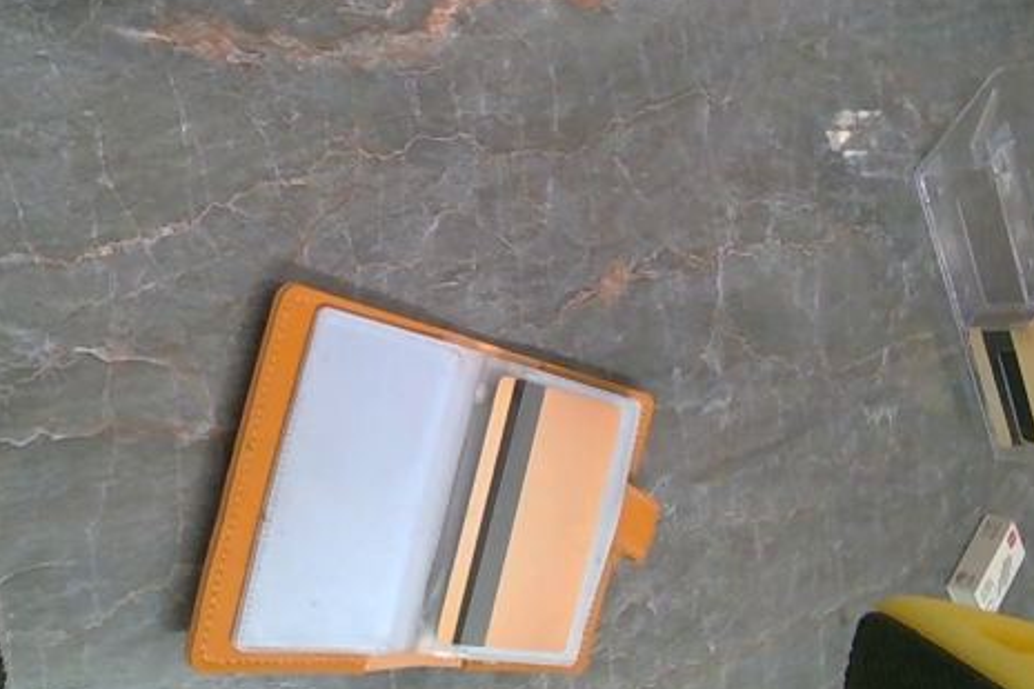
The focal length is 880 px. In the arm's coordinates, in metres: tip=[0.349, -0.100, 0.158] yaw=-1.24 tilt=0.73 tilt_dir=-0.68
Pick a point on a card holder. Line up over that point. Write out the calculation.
Card holder: at (423, 485)
Where the gripper would land: (65, 415)
Offset right in the picture: about 0.099 m
Offset up in the picture: about -0.033 m
Picture right, in the arm's axes = (cos(yaw), sin(yaw)) = (cos(-1.24), sin(-1.24)) = (0.325, -0.946)
Picture up, in the arm's axes = (-sin(yaw), cos(yaw)) = (0.946, 0.325)
Move = offset right * picture right + offset up * picture up = 0.099 * (0.325, -0.946) + (-0.033) * (0.946, 0.325) = (0.001, -0.104) m
Target = tip + move = (0.349, -0.100) + (0.001, -0.104) = (0.350, -0.204) m
Distance to move = sqrt(0.001^2 + (-0.104)^2) = 0.104 m
Lined up already (within 0.02 m)? 0.104 >= 0.02, so no
